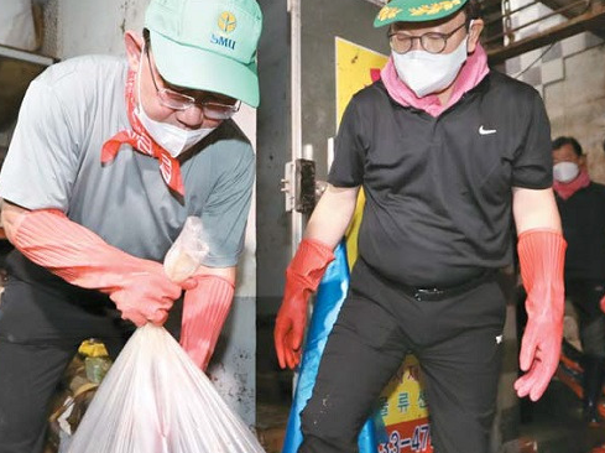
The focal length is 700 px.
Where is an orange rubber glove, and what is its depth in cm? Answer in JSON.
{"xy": [94, 263], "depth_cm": 125.3}
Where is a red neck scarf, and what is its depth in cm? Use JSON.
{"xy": [142, 144], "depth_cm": 134.9}
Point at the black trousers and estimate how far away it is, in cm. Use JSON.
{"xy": [446, 381], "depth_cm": 156.2}
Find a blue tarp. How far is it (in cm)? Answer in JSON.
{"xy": [304, 390], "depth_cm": 172.8}
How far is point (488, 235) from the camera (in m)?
1.541
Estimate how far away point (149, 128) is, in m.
1.331
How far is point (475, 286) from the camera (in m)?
1.586
